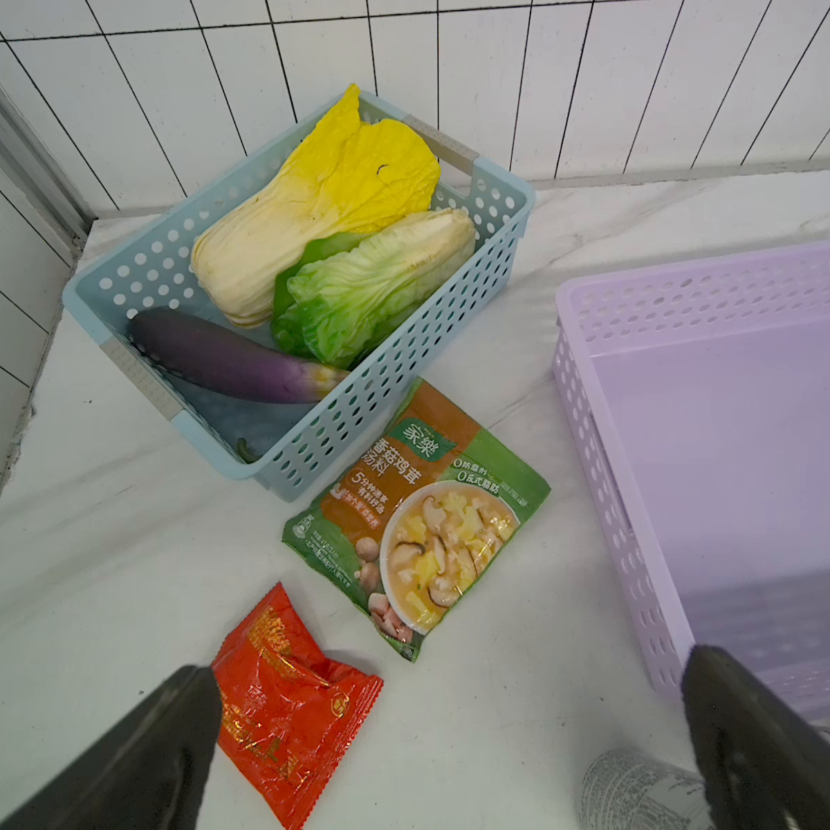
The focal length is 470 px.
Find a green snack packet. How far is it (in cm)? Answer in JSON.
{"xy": [408, 528], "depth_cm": 31.9}
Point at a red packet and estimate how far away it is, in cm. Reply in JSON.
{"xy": [297, 701], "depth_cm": 27.1}
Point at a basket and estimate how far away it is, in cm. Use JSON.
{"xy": [813, 404], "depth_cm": 36.3}
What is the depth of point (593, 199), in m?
0.46
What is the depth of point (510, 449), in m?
0.35
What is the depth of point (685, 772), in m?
0.20
